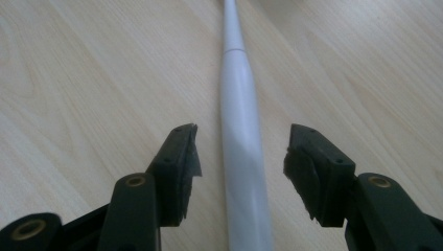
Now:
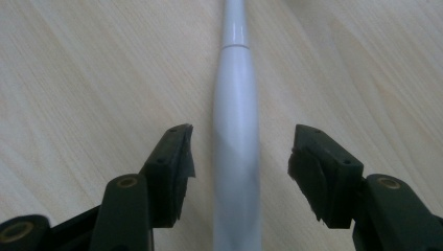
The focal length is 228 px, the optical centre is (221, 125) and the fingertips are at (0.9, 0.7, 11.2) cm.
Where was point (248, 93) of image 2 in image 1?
[248, 88]
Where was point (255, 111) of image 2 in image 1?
[255, 104]
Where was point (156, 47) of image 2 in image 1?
[170, 56]
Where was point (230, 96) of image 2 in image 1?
[234, 91]
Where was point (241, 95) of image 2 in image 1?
[243, 89]
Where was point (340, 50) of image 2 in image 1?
[316, 55]
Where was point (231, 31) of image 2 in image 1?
[230, 37]
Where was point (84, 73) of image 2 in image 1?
[111, 78]
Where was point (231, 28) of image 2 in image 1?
[230, 35]
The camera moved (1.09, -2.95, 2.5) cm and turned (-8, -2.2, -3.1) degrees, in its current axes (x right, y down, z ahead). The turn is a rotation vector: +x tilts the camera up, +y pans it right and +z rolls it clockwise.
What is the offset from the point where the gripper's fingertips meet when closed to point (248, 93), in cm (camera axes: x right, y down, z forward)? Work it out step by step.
In image 1: (248, 88)
Lens distortion: small
Without the rotation = (248, 88) rotated by (8, 2.2, 3.1) degrees = (261, 56)
Parallax in y = 56 − 93 = -37 px
Pixels from centre = 56 − 125 = -69 px
Depth = (focal length × move down − pixels from centre × move ahead) ÷ parallax = (228 × (-2.95) − (-69) × 2.5) ÷ (-37) = (-672.6 − (-172.5)) ÷ (-37) = -500.1 ÷ (-37) = 13.5 cm
Right of the camera = (x − centre x) × depth ÷ focal length = (248 − 221) × 13.5 ÷ 228 = 1.6 cm
Down from the camera = (y − centre y) × depth ÷ focal length = (93 − 125) × 13.5 ÷ 228 = -1.9 cm
From the fingertips = (right, down, depth) − fingertips = (1.6, -1.9, 13.5) − (0.9, 0.7, 11.2) = (0.7, -2.6, 2.3) cm
Is that point where the fingertips would close? no
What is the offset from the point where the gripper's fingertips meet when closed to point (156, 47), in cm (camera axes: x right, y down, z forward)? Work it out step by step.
In image 1: (170, 56)
Lens distortion: small
Without the rotation = (170, 56) rotated by (8, 2.2, 3.1) degrees = (181, 18)
Parallax in y = 18 − 47 = -29 px
Pixels from centre = 18 − 125 = -107 px
Depth = (focal length × move down − pixels from centre × move ahead) ÷ parallax = (228 × (-2.95) − (-107) × 2.5) ÷ (-29) = (-672.6 − (-267.5)) ÷ (-29) = -405.1 ÷ (-29) = 14.0 cm
Right of the camera = (x − centre x) × depth ÷ focal length = (156 − 221) × 14.0 ÷ 228 = -4.0 cm
Down from the camera = (y − centre y) × depth ÷ focal length = (47 − 125) × 14.0 ÷ 228 = -4.8 cm
From the fingertips = (right, down, depth) − fingertips = (-4.0, -4.8, 14.0) − (0.9, 0.7, 11.2) = (-4.9, -5.5, 2.8) cm
Is that point where the fingertips would close? no
